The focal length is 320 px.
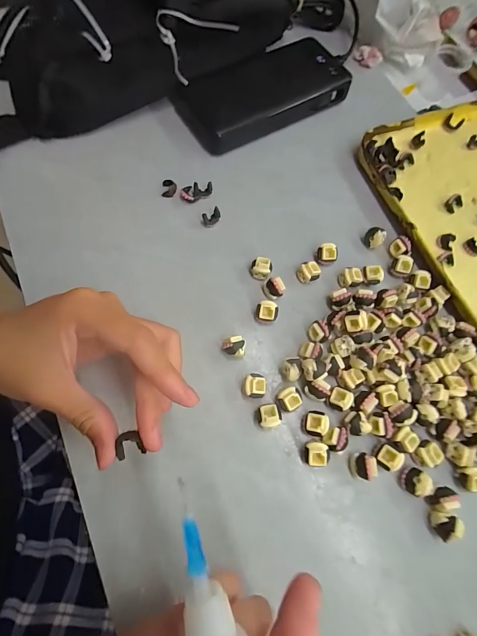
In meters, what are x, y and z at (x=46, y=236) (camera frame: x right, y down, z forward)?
(-0.153, -0.065, 0.259)

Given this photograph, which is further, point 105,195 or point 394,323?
point 105,195

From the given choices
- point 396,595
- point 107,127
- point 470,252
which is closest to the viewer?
point 396,595

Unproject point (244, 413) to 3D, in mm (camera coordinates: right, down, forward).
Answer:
(4, 66, 224)

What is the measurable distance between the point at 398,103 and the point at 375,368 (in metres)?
0.279

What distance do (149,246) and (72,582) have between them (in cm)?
32.2

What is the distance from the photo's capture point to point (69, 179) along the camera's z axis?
280 mm

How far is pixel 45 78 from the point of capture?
0.265 metres

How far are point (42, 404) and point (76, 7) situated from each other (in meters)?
0.297

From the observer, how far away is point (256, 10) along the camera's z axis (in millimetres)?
297

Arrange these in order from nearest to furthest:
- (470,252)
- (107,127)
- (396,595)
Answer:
1. (396,595)
2. (470,252)
3. (107,127)

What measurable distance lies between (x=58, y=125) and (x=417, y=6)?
0.347 metres

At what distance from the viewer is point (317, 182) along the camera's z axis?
0.965ft

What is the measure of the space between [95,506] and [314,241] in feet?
0.812

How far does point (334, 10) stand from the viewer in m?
0.353

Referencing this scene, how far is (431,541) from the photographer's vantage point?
0.667ft

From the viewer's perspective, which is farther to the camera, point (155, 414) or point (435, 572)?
point (435, 572)

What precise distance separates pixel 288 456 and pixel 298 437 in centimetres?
1.4

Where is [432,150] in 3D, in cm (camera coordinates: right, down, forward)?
(18.5, -16.0, 30.9)

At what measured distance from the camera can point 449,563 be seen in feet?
0.663

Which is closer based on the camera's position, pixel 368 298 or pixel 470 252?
pixel 368 298

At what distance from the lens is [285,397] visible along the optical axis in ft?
0.707

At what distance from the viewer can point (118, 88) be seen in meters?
0.296
